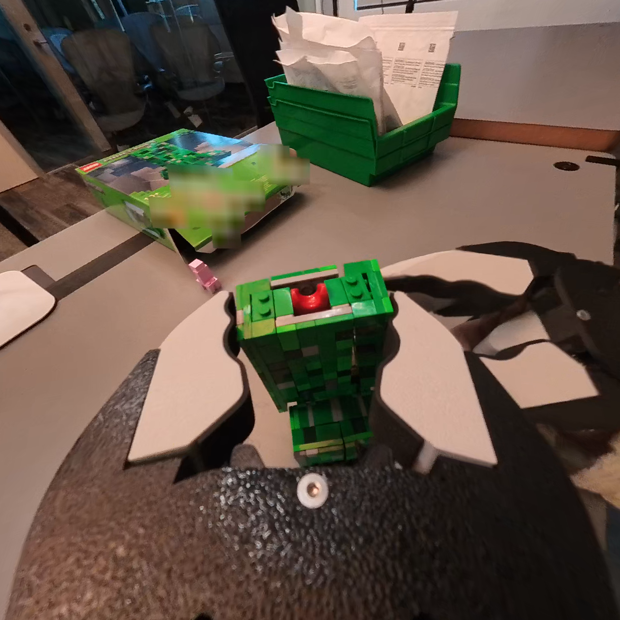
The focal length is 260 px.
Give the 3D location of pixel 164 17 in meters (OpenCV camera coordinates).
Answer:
(-1.531, -3.075, 2.732)

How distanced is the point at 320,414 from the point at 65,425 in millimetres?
245

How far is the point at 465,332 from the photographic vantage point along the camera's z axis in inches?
7.46

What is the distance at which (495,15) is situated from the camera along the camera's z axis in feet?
8.288

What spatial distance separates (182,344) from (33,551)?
0.054 meters

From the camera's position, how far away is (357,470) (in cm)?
5.3

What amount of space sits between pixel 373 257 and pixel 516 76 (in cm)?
77.6

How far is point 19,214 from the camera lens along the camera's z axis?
2196mm

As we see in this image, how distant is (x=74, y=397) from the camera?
0.841 ft

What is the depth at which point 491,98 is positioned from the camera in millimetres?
586

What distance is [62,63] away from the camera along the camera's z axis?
7.798ft

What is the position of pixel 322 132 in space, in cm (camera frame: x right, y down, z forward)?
(2.2, -31.5, 46.2)

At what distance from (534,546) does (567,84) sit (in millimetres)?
960

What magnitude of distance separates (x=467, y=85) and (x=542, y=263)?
0.801 meters

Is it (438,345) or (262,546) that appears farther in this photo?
(438,345)

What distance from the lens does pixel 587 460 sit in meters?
0.172

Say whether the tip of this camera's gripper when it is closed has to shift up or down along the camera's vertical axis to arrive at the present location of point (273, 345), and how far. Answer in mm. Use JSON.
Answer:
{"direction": "down", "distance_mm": 24}

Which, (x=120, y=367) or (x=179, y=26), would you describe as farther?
(x=179, y=26)

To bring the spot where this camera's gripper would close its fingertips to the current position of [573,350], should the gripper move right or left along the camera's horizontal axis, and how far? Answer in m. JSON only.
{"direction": "right", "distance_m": 0.131}

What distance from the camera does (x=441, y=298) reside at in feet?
0.519

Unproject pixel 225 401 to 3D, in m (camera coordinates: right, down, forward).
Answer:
(-0.023, 0.025, 0.071)

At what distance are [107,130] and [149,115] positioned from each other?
1.733ft

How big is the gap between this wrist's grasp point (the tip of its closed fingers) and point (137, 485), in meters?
0.107

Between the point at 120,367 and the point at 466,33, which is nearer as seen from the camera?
the point at 120,367

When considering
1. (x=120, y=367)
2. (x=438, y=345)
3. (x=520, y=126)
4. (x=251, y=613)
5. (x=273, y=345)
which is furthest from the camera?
(x=520, y=126)

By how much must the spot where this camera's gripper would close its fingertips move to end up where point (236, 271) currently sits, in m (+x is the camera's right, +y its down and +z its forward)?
(-0.101, -0.043, 0.210)

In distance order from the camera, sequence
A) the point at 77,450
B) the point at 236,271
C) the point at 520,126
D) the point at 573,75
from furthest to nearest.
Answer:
1. the point at 573,75
2. the point at 520,126
3. the point at 236,271
4. the point at 77,450
